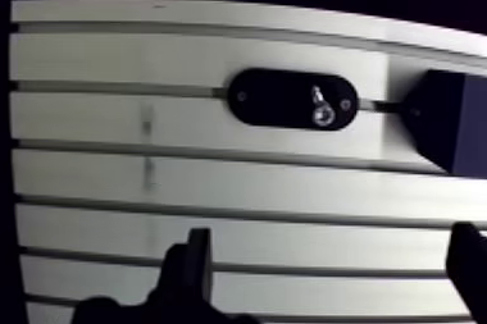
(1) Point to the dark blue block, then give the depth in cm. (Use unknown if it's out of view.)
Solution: (479,127), 32.9 cm
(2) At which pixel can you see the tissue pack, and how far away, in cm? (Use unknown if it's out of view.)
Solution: unknown
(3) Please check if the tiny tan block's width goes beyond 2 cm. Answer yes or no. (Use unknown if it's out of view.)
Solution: unknown
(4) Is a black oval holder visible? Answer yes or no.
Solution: yes
